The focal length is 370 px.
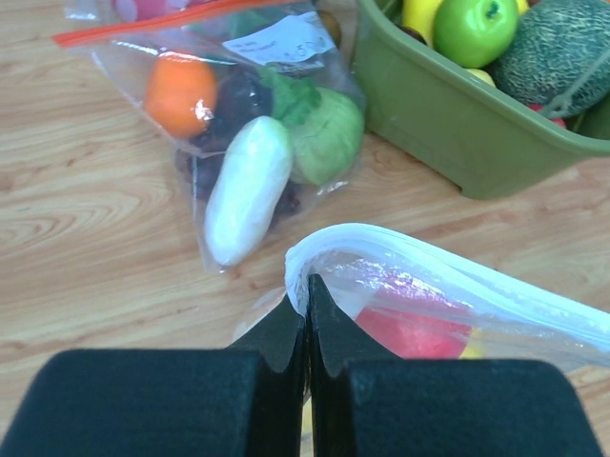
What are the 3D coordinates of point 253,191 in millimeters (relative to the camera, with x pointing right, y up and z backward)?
(-47, 32, -298)

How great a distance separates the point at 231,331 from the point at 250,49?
0.263 metres

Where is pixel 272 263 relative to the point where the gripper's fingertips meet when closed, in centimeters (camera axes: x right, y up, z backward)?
(-4.0, -1.3, -24.0)

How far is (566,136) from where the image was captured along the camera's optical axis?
0.861ft

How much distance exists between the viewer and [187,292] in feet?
1.222

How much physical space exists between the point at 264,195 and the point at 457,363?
0.279m

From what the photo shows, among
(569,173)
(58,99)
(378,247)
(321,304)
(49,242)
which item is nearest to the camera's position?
(321,304)

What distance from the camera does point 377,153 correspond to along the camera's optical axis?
436mm

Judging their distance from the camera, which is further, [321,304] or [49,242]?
[49,242]

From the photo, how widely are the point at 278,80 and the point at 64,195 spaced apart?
265 millimetres

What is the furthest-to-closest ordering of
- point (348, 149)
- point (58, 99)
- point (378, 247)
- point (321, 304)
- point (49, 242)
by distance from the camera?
point (58, 99) → point (49, 242) → point (348, 149) → point (378, 247) → point (321, 304)

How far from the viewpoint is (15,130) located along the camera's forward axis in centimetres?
40.4

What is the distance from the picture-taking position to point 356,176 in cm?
42.5

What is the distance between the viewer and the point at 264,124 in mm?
292

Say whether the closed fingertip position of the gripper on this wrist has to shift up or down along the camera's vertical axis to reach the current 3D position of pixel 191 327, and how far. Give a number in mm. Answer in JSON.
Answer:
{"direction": "down", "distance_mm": 74}

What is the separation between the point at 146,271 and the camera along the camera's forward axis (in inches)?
14.73

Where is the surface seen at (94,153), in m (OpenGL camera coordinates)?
(-0.238, 0.085, -0.405)

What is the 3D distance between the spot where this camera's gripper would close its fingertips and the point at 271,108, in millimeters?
194

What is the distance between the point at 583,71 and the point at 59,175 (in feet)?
1.748

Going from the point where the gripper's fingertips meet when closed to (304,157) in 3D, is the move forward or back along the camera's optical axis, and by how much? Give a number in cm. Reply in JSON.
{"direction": "forward", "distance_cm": 18.7}

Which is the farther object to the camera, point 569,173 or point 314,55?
point 569,173

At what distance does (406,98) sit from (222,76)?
163 millimetres

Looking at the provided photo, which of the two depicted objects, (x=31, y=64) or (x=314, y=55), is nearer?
(x=314, y=55)

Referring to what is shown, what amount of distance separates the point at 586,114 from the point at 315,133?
302mm

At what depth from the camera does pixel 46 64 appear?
0.430 meters

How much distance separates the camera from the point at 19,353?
342 mm

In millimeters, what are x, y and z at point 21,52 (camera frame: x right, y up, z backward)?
(-340, 209, -432)
